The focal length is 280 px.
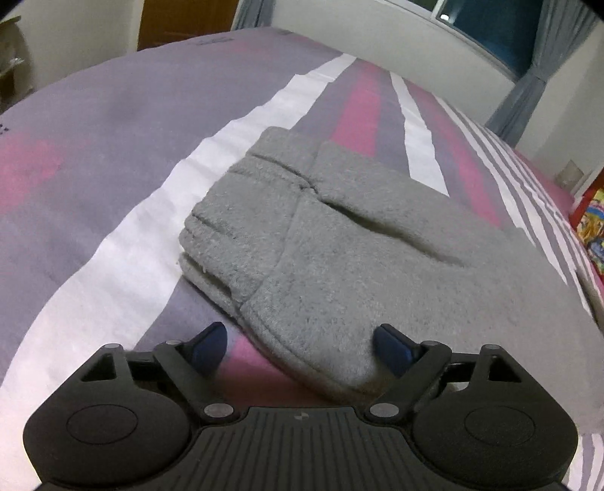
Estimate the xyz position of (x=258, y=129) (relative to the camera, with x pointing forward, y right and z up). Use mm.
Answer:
(256, -46, 130)

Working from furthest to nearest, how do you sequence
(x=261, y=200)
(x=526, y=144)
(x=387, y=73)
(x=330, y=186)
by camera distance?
(x=526, y=144) > (x=387, y=73) > (x=330, y=186) > (x=261, y=200)

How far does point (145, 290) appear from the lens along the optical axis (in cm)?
12.8

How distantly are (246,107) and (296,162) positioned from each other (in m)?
0.161

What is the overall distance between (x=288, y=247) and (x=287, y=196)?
0.118 feet

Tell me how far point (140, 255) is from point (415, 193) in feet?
0.660

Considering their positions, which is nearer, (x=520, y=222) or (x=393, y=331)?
(x=393, y=331)

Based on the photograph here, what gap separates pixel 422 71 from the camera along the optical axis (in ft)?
4.918

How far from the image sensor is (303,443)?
51 mm

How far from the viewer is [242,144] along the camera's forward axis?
0.232 m

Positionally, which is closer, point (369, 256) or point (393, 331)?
point (393, 331)

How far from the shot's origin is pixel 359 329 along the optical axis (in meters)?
0.131

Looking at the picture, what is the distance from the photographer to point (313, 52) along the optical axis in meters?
0.683

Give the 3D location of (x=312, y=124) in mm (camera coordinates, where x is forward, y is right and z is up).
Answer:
(303, 9, 160)

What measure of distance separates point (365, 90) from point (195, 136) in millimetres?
448

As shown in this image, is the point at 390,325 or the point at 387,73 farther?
the point at 387,73

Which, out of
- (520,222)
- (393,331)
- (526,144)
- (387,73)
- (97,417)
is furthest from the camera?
(526,144)

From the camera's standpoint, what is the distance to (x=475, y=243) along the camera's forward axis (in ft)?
0.688

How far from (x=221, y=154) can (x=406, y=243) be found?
0.159m

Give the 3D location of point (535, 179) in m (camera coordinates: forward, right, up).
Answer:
(0.791, 0.894, 0.318)

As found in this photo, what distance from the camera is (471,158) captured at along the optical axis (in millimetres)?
483

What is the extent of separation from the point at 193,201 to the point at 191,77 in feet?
0.856

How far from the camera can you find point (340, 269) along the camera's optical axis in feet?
0.483
